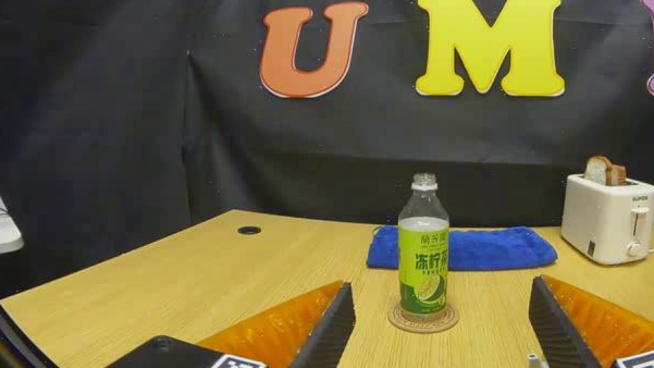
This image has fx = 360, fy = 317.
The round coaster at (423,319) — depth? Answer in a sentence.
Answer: It's 13.7 in away.
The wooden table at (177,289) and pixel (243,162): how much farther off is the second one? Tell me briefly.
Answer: Approximately 17.1 in.
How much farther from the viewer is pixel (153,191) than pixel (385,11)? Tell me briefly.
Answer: Around 5.3 in, I think.
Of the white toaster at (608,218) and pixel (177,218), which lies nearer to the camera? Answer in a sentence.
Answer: The white toaster at (608,218) is the nearer one.
